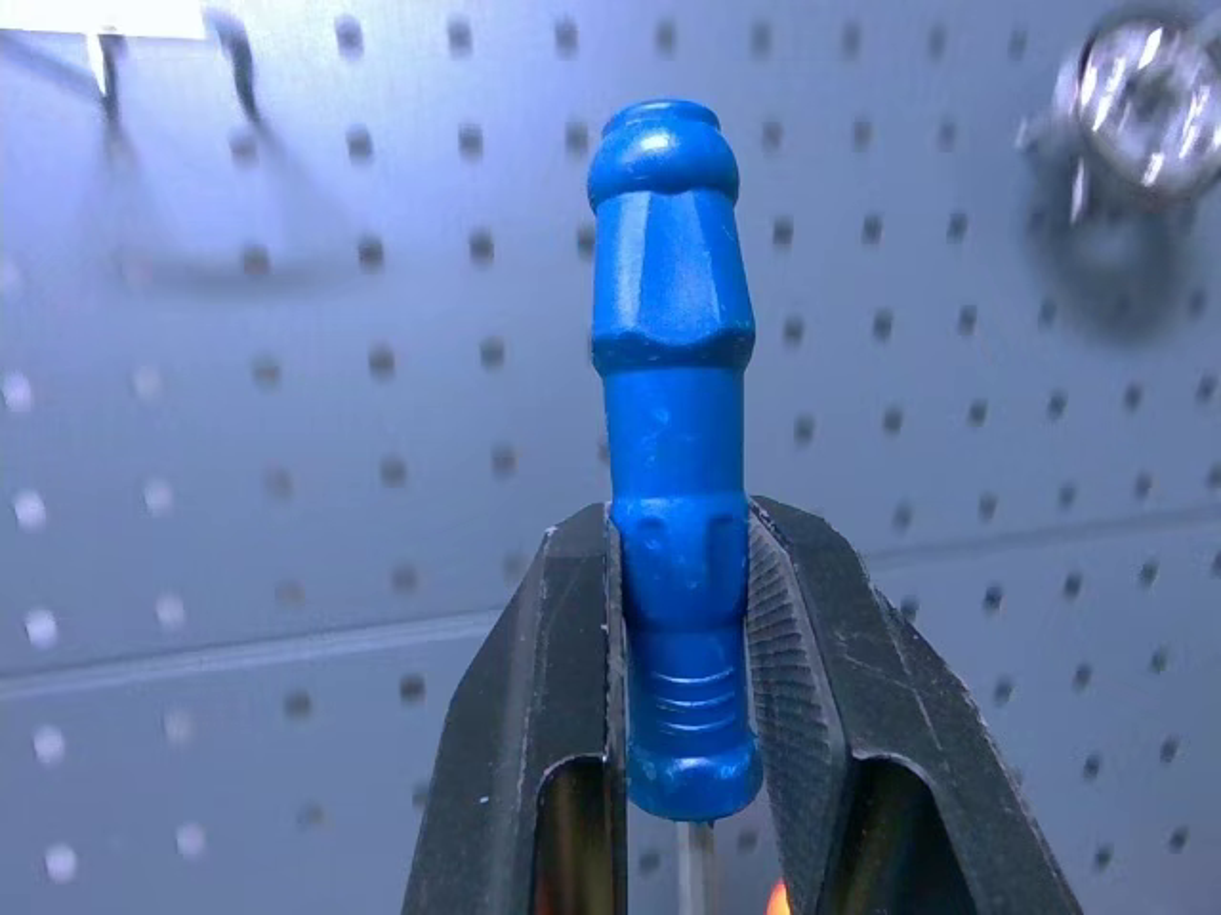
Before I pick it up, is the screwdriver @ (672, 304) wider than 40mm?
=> no
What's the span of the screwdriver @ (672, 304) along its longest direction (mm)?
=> Estimated 91mm.
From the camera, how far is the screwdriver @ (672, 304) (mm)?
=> 90mm or so.
